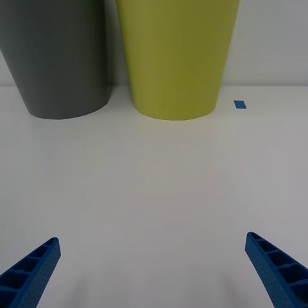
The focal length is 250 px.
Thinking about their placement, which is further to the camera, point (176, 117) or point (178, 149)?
point (176, 117)

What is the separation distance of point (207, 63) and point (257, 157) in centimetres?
15.4

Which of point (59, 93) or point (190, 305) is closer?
point (190, 305)

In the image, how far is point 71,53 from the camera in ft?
1.263

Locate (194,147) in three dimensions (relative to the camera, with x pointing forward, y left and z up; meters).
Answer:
(0.358, -0.057, 0.009)

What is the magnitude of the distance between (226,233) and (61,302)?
5.95 inches

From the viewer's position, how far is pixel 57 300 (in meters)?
0.184

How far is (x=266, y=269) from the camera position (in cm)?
12.3

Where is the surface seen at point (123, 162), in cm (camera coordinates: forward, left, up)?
(33.2, 4.0, -1.1)

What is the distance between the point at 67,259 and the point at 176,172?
0.159 meters

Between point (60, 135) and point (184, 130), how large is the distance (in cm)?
19.6

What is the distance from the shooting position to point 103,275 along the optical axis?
0.657ft

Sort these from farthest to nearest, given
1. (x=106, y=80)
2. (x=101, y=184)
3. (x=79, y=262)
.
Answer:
(x=106, y=80) → (x=101, y=184) → (x=79, y=262)

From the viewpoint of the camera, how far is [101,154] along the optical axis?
347 millimetres

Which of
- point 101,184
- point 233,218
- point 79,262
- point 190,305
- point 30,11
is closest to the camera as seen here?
point 190,305

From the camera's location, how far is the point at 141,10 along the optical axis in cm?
33.5

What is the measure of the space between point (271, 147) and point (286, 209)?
0.398 feet

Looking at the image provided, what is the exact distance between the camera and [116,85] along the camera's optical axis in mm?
578

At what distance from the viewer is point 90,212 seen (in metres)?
0.259

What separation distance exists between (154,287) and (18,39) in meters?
0.365

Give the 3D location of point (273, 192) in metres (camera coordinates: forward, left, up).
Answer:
(0.277, -0.133, -0.043)

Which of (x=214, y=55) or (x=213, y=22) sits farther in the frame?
(x=214, y=55)

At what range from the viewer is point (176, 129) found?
1.319 feet
